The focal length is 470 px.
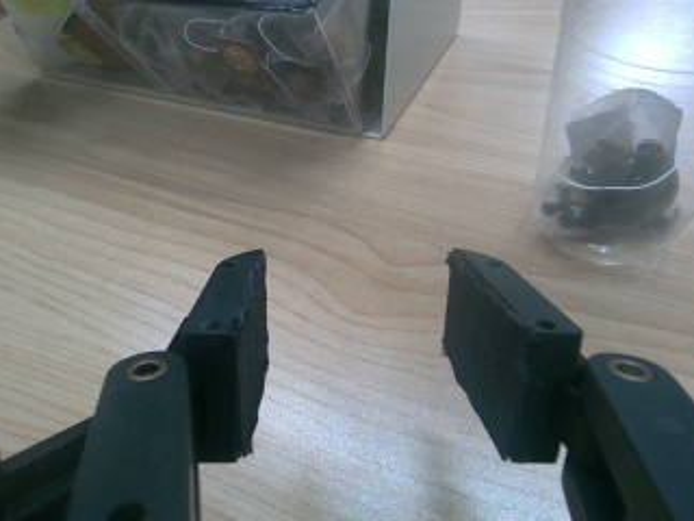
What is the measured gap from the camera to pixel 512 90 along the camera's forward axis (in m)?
0.255

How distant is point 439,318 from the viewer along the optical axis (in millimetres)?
162

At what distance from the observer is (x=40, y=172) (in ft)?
0.782

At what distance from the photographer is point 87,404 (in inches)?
5.85

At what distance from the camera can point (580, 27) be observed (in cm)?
12.8

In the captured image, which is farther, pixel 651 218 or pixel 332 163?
pixel 332 163

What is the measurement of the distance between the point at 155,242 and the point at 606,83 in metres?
0.170

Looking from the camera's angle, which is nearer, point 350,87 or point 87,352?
point 87,352

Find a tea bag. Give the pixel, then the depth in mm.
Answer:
[619, 163], 146 mm

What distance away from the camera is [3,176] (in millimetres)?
238

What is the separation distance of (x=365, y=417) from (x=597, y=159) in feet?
0.346

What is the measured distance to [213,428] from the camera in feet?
0.246

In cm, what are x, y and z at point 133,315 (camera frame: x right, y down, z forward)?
(-8.0, 2.1, 17.1)

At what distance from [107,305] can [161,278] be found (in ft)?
0.073

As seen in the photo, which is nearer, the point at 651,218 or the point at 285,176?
the point at 651,218

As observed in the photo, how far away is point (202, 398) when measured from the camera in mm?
73

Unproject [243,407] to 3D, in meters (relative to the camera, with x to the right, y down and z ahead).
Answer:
(-0.017, 0.024, 0.077)

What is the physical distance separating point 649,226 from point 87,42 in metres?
0.275
